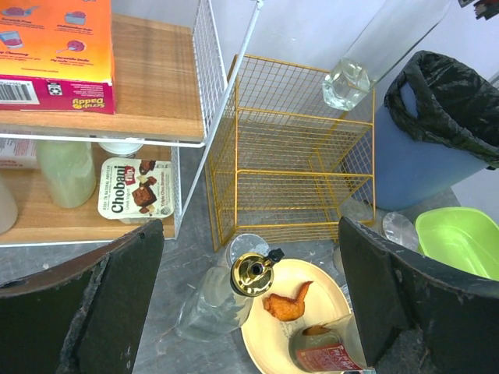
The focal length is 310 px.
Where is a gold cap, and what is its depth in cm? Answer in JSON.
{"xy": [252, 273], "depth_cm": 22.6}
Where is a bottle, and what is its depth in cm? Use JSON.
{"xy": [399, 25], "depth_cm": 61.5}
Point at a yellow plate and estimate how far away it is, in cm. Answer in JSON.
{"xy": [266, 335], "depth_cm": 47.5}
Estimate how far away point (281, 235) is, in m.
0.586
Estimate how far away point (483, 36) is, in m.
0.680
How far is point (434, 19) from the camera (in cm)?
61.7
